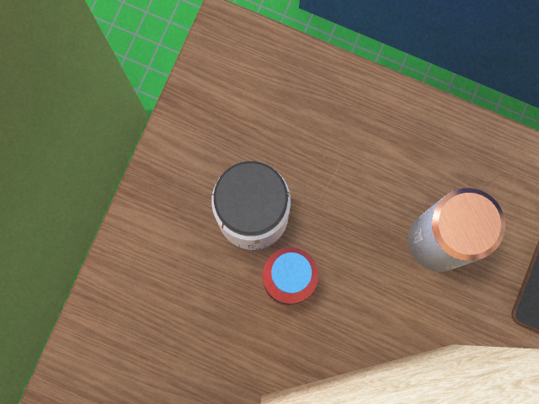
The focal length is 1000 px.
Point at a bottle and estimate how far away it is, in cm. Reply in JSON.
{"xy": [290, 276], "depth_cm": 74.5}
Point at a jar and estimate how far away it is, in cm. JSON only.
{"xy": [251, 204], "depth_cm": 74.3}
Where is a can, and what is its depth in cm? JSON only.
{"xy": [457, 231], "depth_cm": 71.8}
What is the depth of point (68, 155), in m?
1.347
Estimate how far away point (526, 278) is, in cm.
84.1
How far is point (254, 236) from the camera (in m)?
0.757
